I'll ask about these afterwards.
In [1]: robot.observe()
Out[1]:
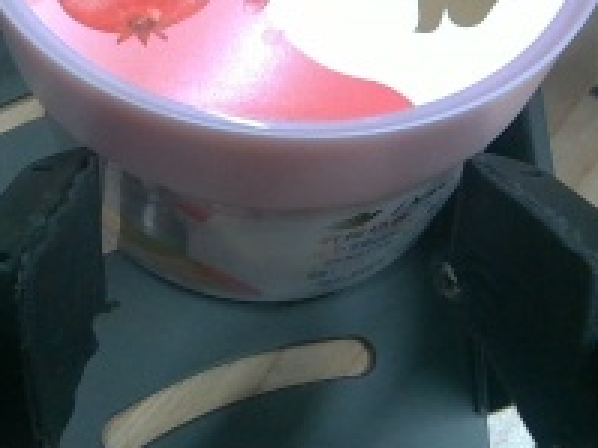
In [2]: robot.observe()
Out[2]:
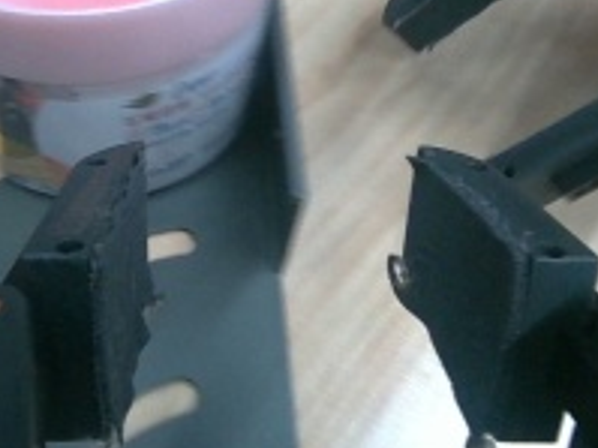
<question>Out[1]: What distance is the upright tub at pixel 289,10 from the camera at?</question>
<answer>Its depth is about 77mm.</answer>
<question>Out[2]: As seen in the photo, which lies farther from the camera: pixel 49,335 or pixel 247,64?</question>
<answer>Pixel 247,64 is further.</answer>
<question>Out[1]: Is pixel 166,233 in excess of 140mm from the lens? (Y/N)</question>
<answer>N</answer>
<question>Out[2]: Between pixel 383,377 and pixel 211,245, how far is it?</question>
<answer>Estimated: 55mm.</answer>
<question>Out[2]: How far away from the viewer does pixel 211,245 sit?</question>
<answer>It's about 175mm away.</answer>
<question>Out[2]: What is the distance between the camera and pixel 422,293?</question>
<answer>It's about 100mm away.</answer>
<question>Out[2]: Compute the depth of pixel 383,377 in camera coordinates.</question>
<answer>168mm from the camera.</answer>
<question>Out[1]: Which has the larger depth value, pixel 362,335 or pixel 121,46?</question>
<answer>Pixel 362,335 is the more distant one.</answer>
